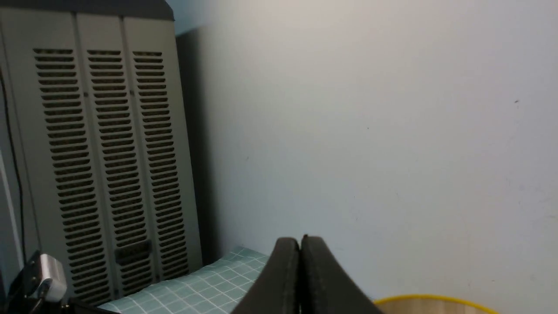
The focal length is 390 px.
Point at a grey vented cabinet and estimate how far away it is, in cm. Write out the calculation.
Position in the image: (100, 165)
Endpoints: (17, 156), (187, 135)
Apparent size = √((187 − 17)² + (156 − 135)²) = 171 px
Actual size ≈ 35.9 cm
Distance = focal length × actual size ÷ apparent size = 390 × 35.9 ÷ 171 = 81.9 cm
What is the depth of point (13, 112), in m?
0.74
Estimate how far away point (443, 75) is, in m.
0.61
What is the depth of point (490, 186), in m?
0.59
